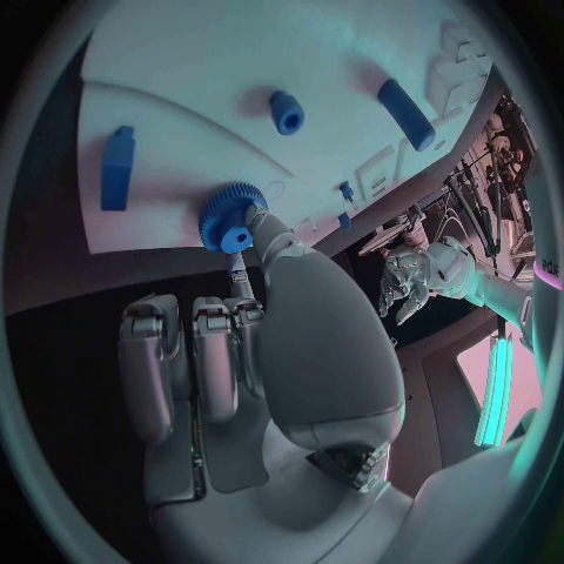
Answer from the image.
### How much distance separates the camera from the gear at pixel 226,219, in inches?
4.8 inches or so.

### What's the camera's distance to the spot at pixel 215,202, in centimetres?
It's roughly 10.9 centimetres from the lens.

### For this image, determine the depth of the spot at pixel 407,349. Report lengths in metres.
Maybe 2.246 metres.

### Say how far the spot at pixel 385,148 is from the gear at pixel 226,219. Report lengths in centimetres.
It's about 18.3 centimetres.

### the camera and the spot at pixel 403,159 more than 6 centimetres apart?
yep

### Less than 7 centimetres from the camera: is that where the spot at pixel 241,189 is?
nope

